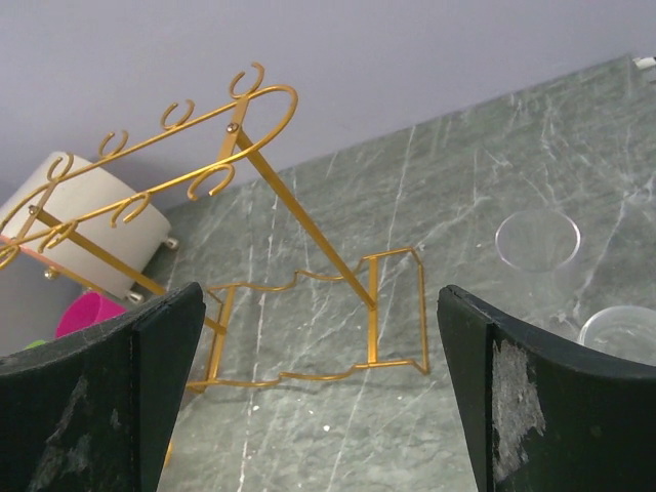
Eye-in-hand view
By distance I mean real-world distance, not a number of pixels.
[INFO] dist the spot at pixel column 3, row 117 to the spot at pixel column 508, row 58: 85.7 cm.
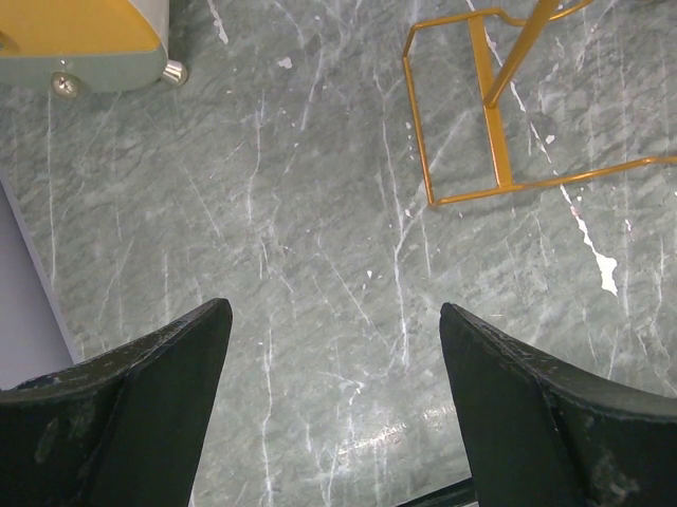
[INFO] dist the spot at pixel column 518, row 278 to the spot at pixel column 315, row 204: 20.0 cm.
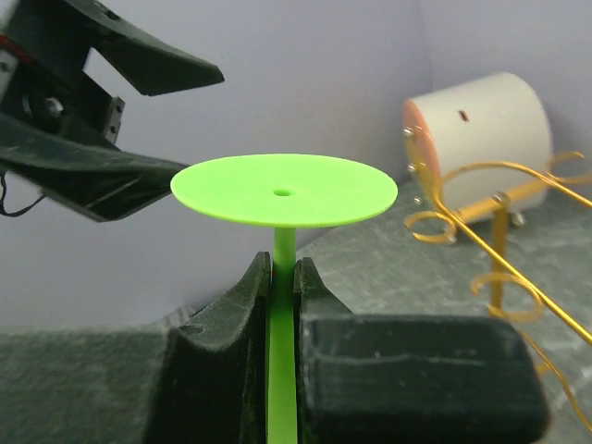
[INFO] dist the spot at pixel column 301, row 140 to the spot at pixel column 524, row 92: 39.2 cm.
